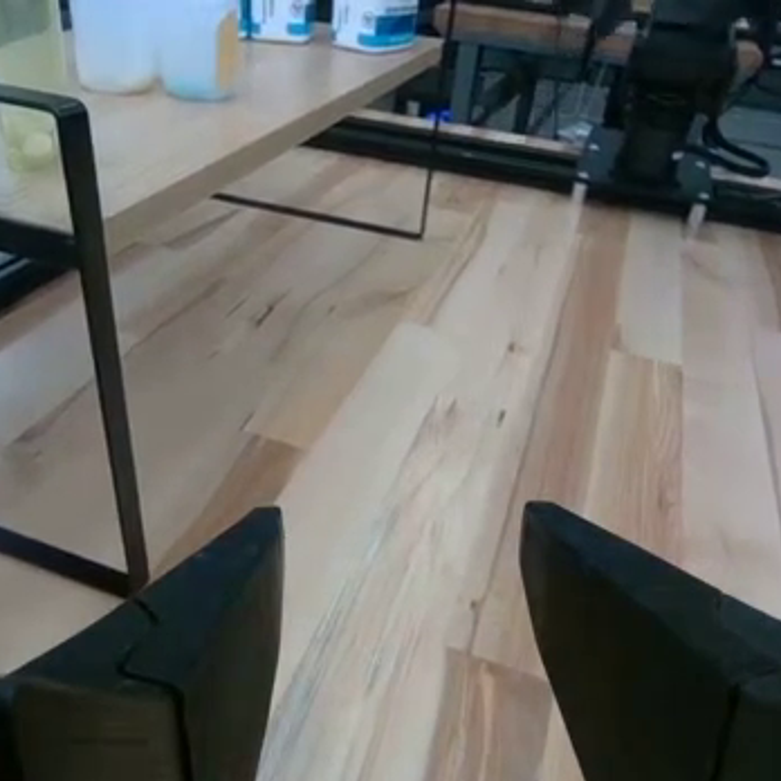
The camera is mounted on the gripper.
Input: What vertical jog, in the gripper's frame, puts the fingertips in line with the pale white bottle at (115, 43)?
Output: up 9.8 centimeters
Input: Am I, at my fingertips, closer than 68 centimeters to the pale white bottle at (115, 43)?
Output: yep
